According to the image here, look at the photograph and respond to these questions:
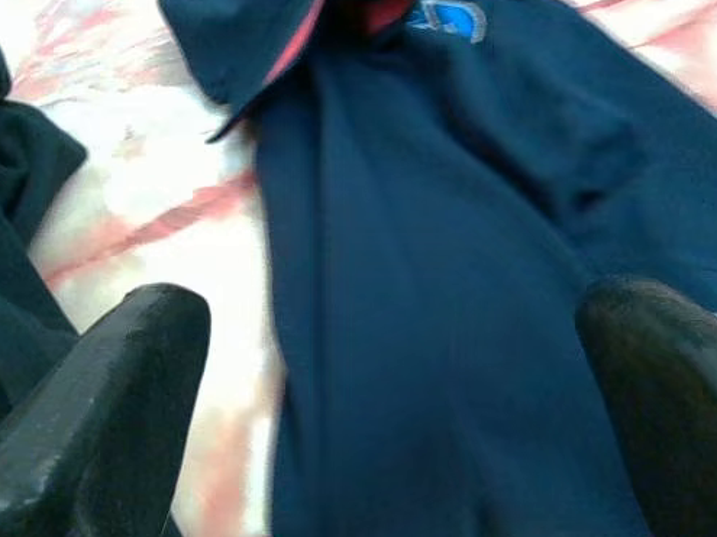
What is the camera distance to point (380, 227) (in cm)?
19.6

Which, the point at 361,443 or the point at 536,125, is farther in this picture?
the point at 536,125

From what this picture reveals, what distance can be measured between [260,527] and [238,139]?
6.31 inches

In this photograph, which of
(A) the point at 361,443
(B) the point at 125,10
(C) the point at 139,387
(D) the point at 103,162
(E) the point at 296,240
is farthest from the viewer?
(B) the point at 125,10

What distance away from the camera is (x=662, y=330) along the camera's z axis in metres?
0.08

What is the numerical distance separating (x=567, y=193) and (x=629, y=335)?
12.7cm

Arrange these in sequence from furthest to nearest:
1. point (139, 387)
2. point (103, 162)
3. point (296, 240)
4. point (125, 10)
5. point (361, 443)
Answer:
point (125, 10) → point (103, 162) → point (296, 240) → point (361, 443) → point (139, 387)

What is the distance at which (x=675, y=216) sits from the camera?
192 mm

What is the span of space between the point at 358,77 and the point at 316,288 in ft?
0.34

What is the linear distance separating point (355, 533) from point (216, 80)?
0.649 feet

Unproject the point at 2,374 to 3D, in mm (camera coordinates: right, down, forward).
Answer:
(-87, 26, 143)

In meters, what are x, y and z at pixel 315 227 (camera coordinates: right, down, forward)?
(-0.015, -0.014, 0.203)

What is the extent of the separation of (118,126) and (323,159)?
120 millimetres

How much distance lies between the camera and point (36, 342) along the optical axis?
15.3cm

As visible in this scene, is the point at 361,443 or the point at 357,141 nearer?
the point at 361,443

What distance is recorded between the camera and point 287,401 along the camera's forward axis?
170mm

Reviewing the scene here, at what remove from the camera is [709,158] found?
0.20 metres

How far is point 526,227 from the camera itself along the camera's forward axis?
194 mm

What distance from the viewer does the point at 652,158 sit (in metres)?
0.21

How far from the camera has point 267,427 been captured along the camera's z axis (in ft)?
0.56

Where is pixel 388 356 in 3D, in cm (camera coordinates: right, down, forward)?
(0.9, 2.5, 16.7)

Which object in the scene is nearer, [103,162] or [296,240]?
[296,240]

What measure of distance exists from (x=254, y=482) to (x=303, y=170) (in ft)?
0.37
